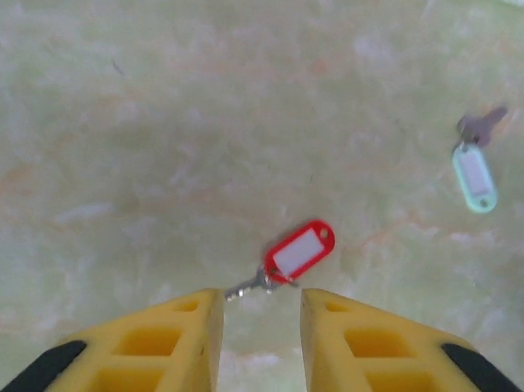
Q1. Looking at the red key tag at 310,242, how wide is it?
A1. Probably around 2.2 centimetres.

Q2. How long is the red key tag at 310,242 at its longest point?
A2. It measures roughly 4.7 centimetres.

